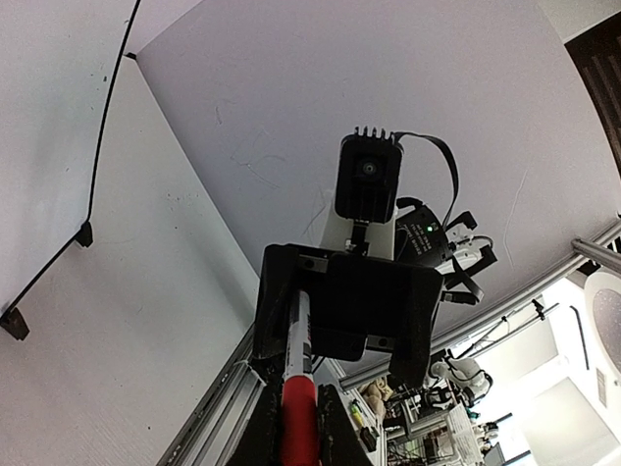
The photo places the spot at (x=462, y=363) at a depth of 188.5cm.
The actual distance between the spot at (x=385, y=11) and the spot at (x=101, y=317) is close to 80.9cm.
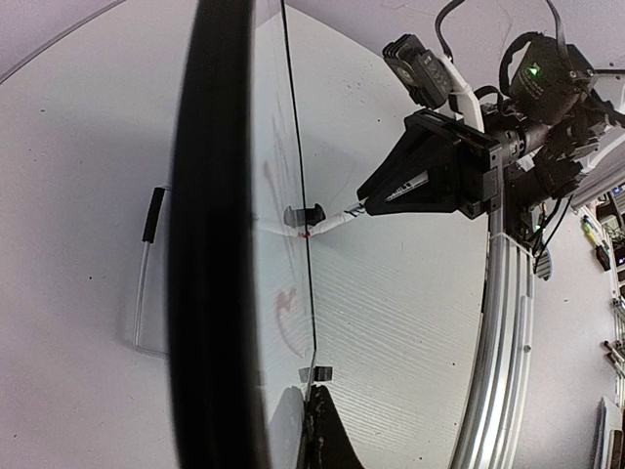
The photo places the spot at (x=391, y=283) at a depth of 35.9cm.
The actual distance between the spot at (x=588, y=264) and the spot at (x=60, y=428) is close to 94.9cm.
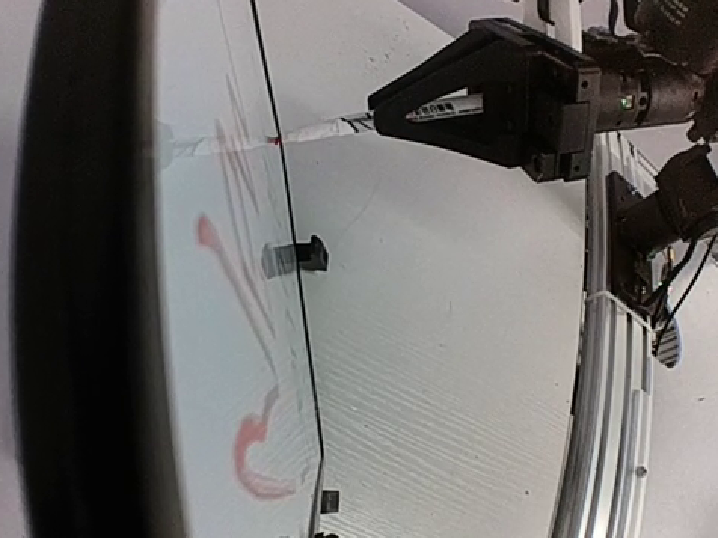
The photo places the spot at (x=546, y=532) at a depth of 34.7cm.
The actual distance between the spot at (x=498, y=345) and the spot at (x=534, y=128) is close to 20.6cm.
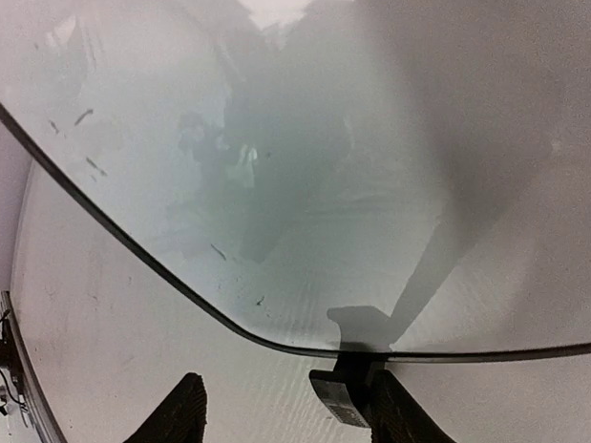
The photo places the spot at (x=169, y=413) at a depth of 6.4cm.
The actual distance between the spot at (x=169, y=413) and the spot at (x=457, y=335) is close to 9.5cm.
